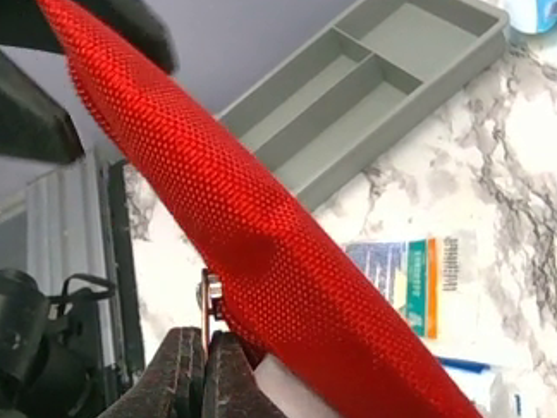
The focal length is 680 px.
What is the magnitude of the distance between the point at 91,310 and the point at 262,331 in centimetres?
49.4

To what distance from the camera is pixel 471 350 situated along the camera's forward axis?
44.1 cm

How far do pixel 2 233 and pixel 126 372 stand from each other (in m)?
0.28

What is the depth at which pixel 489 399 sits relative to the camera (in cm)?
39.4

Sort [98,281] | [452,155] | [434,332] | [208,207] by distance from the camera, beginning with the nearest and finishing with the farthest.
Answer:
[208,207] < [434,332] < [452,155] < [98,281]

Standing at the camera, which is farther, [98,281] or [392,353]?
[98,281]

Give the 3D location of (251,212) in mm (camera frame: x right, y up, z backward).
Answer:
(-5, -1, -123)

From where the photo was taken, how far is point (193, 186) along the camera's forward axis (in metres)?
0.12

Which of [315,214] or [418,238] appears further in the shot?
[315,214]

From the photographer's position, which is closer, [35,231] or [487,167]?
[487,167]

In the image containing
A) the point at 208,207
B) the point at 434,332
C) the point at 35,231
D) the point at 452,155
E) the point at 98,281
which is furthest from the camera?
the point at 35,231

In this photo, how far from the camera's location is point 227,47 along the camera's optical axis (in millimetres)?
687

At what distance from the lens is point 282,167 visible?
604 millimetres

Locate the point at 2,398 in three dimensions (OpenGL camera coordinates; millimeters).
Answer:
(-195, -133, -455)

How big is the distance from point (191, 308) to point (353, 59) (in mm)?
278

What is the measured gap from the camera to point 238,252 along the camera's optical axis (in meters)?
0.12

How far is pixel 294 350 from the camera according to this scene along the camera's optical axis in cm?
13.0

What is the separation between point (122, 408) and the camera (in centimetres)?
9.3

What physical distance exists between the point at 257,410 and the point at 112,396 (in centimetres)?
47.0

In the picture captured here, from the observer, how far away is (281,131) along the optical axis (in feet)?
1.95

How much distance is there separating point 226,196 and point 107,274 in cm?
52.1

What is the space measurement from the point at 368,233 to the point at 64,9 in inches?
16.57

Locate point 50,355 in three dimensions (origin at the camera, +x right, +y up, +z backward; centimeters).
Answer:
(-17.3, -11.1, -49.3)
